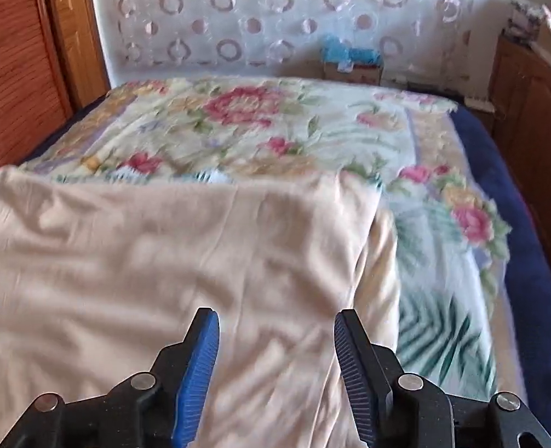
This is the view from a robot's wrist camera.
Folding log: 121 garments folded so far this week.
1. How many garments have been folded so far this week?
121 garments
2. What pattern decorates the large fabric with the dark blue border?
Flowers and leaves
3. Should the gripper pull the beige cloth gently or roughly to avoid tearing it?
Gently
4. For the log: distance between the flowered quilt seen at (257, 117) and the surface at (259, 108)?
Roughly 6.8 centimeters.
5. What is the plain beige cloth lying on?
A colourful bed cover
